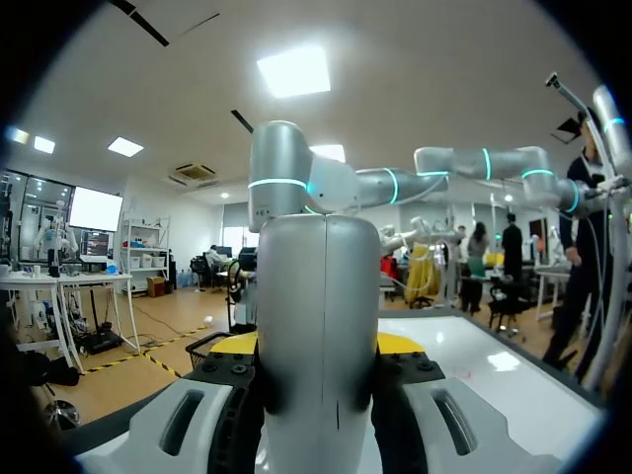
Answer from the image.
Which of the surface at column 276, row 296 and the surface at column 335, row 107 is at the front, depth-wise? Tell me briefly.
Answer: Looks like the surface at column 276, row 296.
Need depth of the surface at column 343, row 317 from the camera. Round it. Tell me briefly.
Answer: Roughly 7 cm.
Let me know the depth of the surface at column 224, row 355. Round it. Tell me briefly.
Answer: It's about 7 cm away.
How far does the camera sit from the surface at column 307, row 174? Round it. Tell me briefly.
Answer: Close to 35 cm.
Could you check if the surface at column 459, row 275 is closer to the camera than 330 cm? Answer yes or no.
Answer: yes
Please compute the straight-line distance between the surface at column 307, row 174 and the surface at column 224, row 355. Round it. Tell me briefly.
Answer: Straight line: 32 cm.
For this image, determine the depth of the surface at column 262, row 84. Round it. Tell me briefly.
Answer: Approximately 159 cm.
